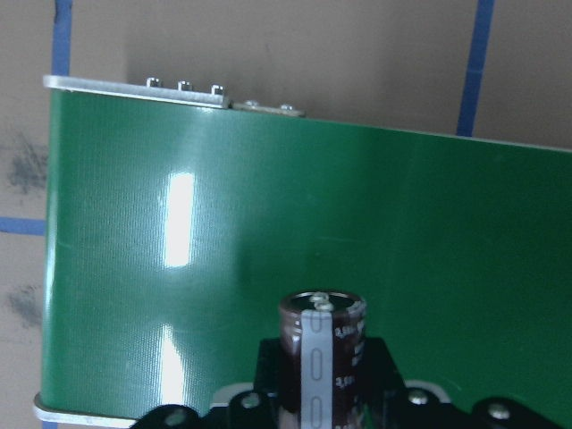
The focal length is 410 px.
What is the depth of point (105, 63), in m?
0.25
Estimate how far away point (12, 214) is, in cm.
25.9
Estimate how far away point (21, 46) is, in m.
0.24
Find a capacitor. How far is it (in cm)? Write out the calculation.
Location: (323, 322)
Edges: (281, 359), (360, 359)
Size in pixels = 360 - 281 = 79 px
True size: about 2.6 cm
Depth = focal length * true size / size in pixels = 410 * 2.6 / 79 = 13.5 cm
